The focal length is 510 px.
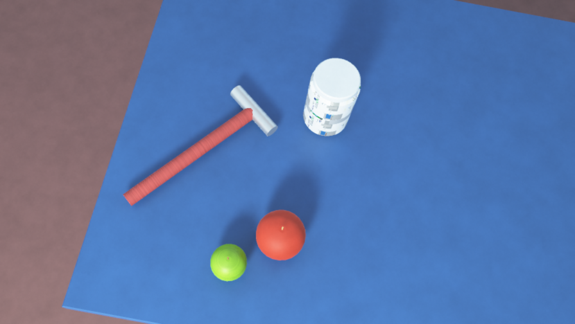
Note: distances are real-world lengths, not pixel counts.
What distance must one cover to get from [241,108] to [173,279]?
1.115 ft

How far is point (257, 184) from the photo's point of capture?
3.021ft

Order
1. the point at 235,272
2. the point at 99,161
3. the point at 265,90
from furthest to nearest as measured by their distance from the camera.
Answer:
1. the point at 99,161
2. the point at 265,90
3. the point at 235,272

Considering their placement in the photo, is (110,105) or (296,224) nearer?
(296,224)

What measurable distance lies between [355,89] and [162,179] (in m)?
0.368

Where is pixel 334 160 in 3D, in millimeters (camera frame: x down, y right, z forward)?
(-3, 88, 950)

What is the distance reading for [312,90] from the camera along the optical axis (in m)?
0.860

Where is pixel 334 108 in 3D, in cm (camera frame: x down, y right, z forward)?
(-9.0, 8.0, 86.2)

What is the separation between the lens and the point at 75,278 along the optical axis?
836mm

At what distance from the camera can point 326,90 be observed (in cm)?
84.0

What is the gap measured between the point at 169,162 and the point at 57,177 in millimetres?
801

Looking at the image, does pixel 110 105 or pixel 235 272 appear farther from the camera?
pixel 110 105

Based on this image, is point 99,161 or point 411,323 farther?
point 99,161

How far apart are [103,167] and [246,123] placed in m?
0.787

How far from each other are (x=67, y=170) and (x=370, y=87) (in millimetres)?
1007

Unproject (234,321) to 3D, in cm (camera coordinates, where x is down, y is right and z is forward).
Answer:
(25.9, -8.6, 82.9)

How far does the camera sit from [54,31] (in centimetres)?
172.9

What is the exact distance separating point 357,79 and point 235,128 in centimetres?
24.2

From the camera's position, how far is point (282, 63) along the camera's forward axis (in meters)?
1.022

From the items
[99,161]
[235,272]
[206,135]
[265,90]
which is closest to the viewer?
[235,272]

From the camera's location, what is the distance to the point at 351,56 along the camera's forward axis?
1.040 meters

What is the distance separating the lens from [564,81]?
41.57 inches

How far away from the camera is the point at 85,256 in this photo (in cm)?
85.0
